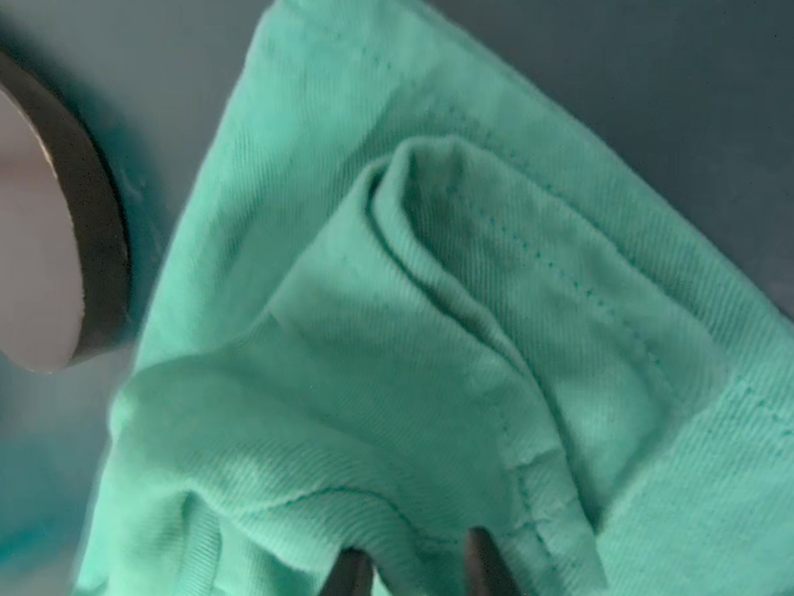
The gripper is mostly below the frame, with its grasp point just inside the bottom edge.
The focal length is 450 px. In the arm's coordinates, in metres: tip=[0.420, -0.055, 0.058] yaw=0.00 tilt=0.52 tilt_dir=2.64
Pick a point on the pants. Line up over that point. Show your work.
Pants: at (445, 331)
Where the gripper would land: (401, 564)
Offset right in the image ≈ -0.003 m
Offset up in the image ≈ 0.041 m
Image right, in the arm's axes = (cos(yaw), sin(yaw)) = (cos(0.00), sin(0.00)) = (1.000, 0.000)
Image up, in the arm's axes = (-sin(yaw), cos(yaw)) = (0.000, 1.000)
Move = offset right * image right + offset up * image up = -0.003 * (1.000, 0.000) + 0.041 * (0.000, 1.000) = (-0.003, 0.041) m
Target = tip + move = (0.420, -0.055) + (-0.003, 0.041) = (0.417, -0.014) m
Length of the move = sqrt((-0.003)^2 + 0.041^2) = 0.041 m
Lined up already (within 0.02 m)? 0.041 >= 0.02, so no
